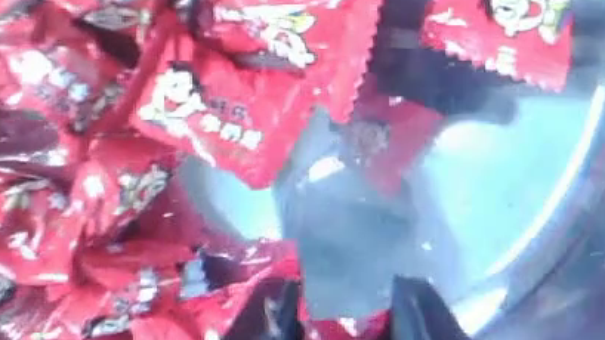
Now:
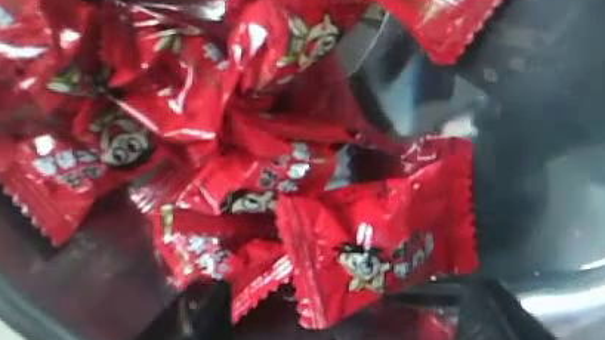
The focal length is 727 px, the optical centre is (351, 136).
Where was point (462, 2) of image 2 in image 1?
[263, 145]
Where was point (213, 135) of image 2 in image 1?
[66, 277]
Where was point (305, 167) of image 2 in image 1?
[153, 290]
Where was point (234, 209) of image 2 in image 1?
[94, 333]
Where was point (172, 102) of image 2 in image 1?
[26, 251]
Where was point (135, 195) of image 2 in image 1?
[4, 326]
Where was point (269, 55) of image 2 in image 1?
[106, 207]
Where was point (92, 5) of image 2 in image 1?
out of view
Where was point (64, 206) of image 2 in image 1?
out of view
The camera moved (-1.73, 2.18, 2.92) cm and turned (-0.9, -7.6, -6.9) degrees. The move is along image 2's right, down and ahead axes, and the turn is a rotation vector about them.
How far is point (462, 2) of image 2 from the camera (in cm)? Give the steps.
Match in image 1: (263, 145)
Lens distortion: small
Without the rotation = (263, 145) rotated by (0.9, 7.6, 6.9) degrees = (360, 129)
Disparity in y = 129 - 2 = 127 px
Pixels from centre = 129 - 136 = -7 px
Depth = (focal length * move down - pixels from centre * move ahead) / disparity = (727 * 2.18 - (-7) * 2.92) / 127 = (1584.86 - (-20.44)) / 127 = 1605.3 / 127 = 12.6 cm
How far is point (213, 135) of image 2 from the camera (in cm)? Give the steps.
Match in image 1: (66, 277)
Lens distortion: small
Without the rotation = (66, 277) rotated by (0.9, 7.6, 6.9) degrees = (159, 231)
Disparity in y = 231 - 135 = 96 px
Pixels from centre = 231 - 136 = 95 px
Depth = (focal length * move down - pixels from centre * move ahead) / disparity = (727 * 2.18 - 95 * 2.92) / 96 = (1584.86 - 277.4) / 96 = 1307.46 / 96 = 13.6 cm
